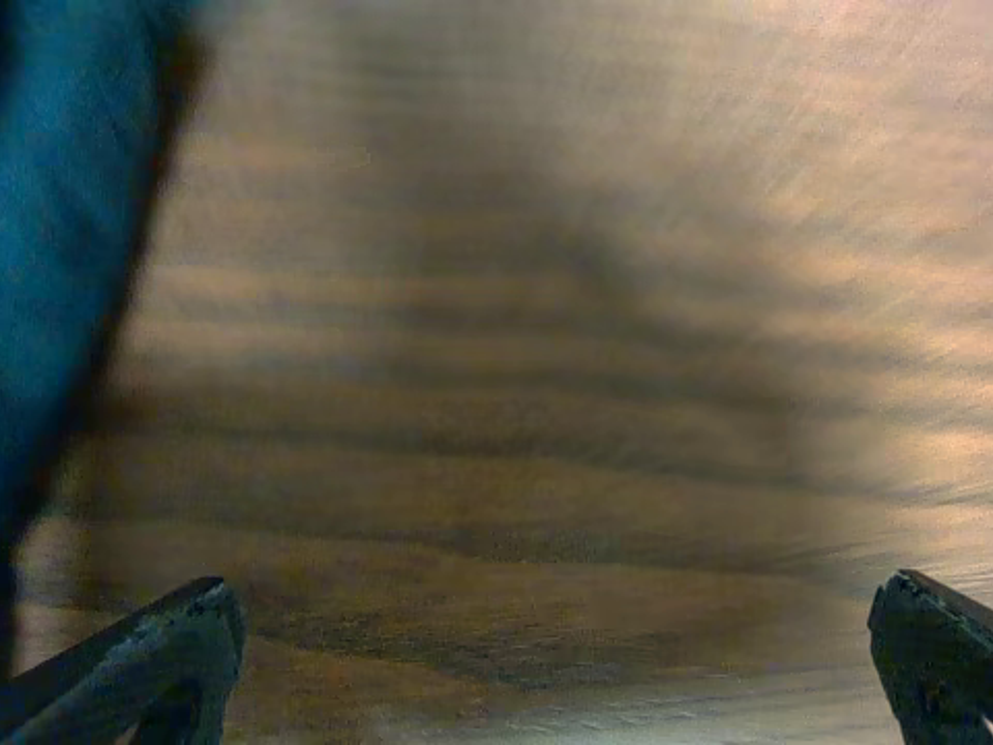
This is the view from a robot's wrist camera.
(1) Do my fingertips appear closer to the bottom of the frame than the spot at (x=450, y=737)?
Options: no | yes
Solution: no
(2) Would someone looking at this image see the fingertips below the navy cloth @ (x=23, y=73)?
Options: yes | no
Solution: yes
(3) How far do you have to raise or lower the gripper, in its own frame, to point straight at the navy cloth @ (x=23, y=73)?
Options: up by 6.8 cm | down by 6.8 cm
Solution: up by 6.8 cm
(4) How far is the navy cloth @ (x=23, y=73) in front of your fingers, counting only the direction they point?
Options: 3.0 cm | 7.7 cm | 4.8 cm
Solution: 4.8 cm
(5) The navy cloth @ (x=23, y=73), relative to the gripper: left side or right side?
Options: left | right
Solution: left
